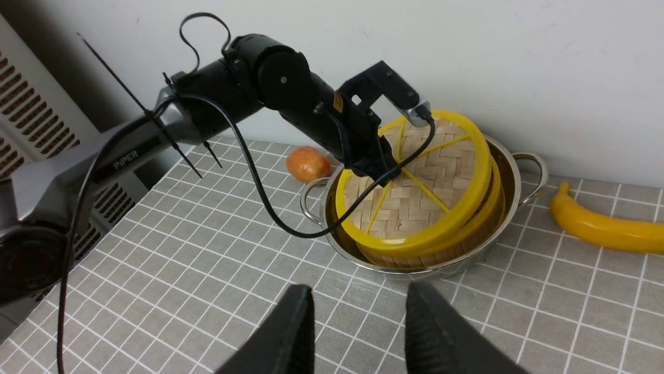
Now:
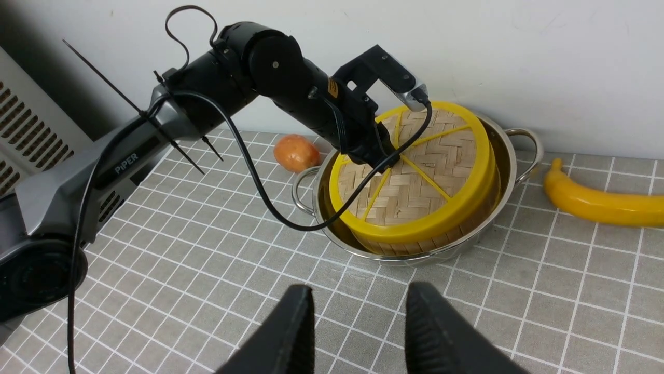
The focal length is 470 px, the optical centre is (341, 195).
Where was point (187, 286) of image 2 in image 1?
[194, 289]
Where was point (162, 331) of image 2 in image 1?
[167, 331]
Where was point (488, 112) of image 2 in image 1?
[496, 135]
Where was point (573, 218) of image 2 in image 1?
[579, 242]
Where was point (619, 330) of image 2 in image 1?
[620, 353]
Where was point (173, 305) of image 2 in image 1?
[179, 307]
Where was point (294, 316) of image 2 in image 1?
on the gripper
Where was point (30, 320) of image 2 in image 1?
[37, 314]
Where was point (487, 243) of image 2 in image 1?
[492, 262]
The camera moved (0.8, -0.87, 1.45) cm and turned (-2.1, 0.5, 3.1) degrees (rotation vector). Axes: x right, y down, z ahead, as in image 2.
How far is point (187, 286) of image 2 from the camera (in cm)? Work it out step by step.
In image 1: (194, 289)
Lens distortion: small
Without the rotation = (194, 289) rotated by (2.1, -0.5, -3.1) degrees = (195, 279)
Shift in x = 195 − 187 = 8 px, too small to triangulate
Depth ≈ 73.6 cm
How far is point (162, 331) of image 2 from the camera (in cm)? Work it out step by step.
In image 1: (167, 331)
Lens distortion: small
Without the rotation = (167, 331) rotated by (2.1, -0.5, -3.1) degrees = (171, 322)
Shift in x = 171 − 162 = 9 px, too small to triangulate
Depth ≈ 69.5 cm
